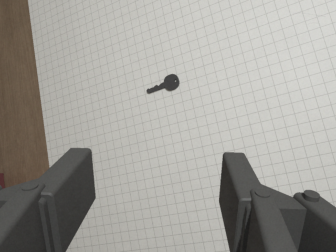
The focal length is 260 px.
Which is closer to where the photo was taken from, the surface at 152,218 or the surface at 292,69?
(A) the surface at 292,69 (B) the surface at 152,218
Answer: A
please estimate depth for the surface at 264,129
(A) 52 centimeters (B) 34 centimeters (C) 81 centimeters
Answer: B
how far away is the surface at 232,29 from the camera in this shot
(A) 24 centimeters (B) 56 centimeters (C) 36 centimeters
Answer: C
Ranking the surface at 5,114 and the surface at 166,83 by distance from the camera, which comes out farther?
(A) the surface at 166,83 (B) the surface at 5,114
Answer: B
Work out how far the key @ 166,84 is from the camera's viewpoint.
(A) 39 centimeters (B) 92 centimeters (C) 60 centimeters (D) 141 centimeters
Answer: A
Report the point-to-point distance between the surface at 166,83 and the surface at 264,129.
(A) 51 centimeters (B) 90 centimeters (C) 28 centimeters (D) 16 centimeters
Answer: D
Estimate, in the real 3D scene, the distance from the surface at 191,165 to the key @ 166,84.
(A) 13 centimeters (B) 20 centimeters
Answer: A
